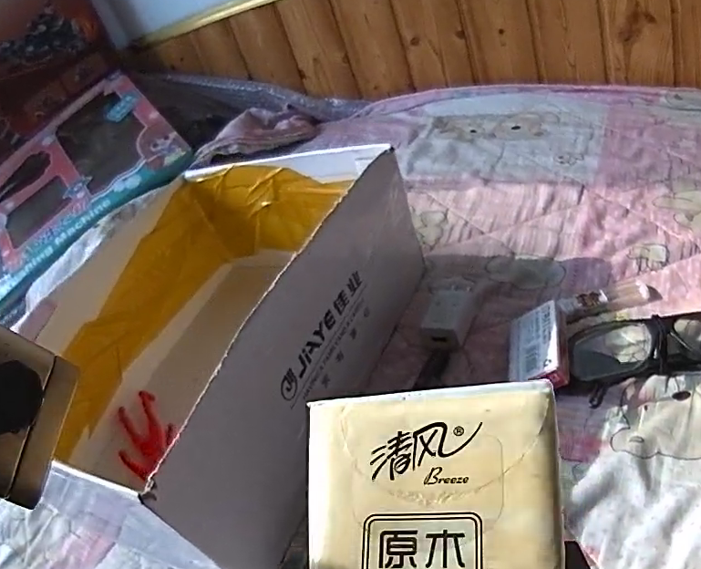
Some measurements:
From the viewpoint of this photo, the point at (538, 0) is 63.7 centimetres away.
The straight-line distance between the point at (538, 0) and the point at (100, 269) is 59.4 centimetres.
Along the camera's viewing axis, the point at (243, 554) is 27.6 centimetres out.
The distance from the camera to the point at (406, 309) is 44.9 centimetres.
Ranking the point at (100, 269) and the point at (14, 194) by depth, the farther comes out as the point at (14, 194).
From where the picture was taken, the point at (155, 238) is about 50.4 centimetres away.
The range from the camera to the point at (613, 305) is 37.9 centimetres.
